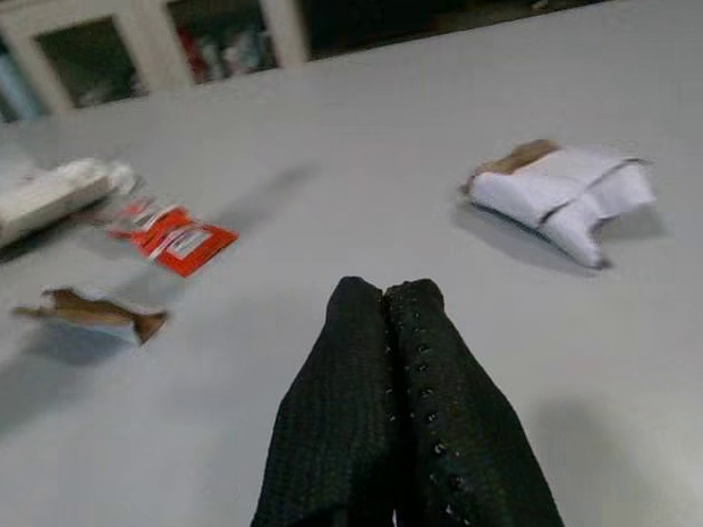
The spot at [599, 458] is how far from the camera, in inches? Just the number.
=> 6.0
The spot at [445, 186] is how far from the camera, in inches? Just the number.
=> 12.4
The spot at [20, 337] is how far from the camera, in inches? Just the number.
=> 11.2
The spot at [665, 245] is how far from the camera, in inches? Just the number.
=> 8.9
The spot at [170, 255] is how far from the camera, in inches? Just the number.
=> 12.6
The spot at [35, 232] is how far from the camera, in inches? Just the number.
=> 16.3
